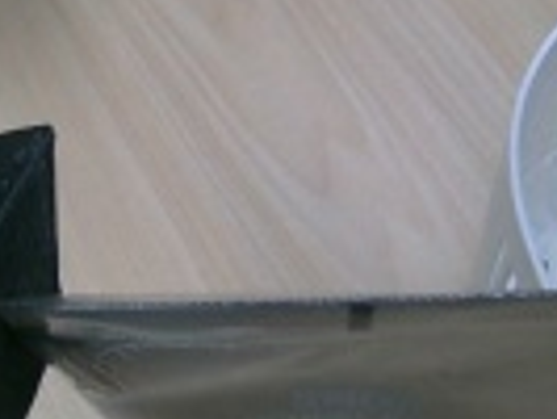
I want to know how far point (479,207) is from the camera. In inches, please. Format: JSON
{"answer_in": 11.8}
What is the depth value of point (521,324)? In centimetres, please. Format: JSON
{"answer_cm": 7.2}
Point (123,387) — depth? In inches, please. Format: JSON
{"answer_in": 3.0}
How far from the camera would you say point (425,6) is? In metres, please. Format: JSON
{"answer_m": 0.337}
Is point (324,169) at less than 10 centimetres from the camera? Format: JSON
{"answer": false}
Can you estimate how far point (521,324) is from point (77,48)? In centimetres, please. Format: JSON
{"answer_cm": 28.5}
